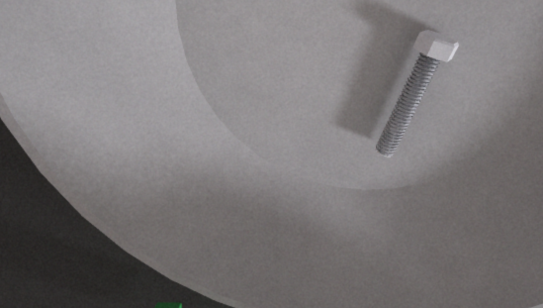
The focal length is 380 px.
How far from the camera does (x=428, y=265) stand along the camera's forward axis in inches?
4.10

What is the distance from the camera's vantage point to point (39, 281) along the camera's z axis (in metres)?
0.154

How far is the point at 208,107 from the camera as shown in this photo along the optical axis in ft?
0.321

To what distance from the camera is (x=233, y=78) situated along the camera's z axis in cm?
9.3

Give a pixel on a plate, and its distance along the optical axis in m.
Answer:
(299, 60), 0.088 m

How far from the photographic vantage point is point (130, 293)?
0.151 m

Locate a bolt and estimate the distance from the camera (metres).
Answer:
[415, 87], 0.082 metres

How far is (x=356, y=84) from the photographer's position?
9.0 centimetres
